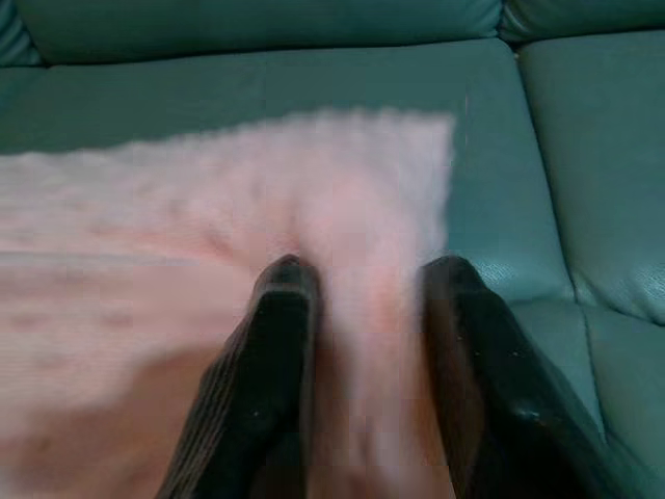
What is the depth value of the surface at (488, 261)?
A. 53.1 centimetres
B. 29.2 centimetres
B. 29.2 centimetres
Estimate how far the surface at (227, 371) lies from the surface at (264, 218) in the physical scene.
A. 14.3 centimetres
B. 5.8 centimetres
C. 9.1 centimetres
B. 5.8 centimetres
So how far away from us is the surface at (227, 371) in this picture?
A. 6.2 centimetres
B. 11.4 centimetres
A. 6.2 centimetres
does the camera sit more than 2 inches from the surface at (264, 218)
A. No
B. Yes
B. Yes
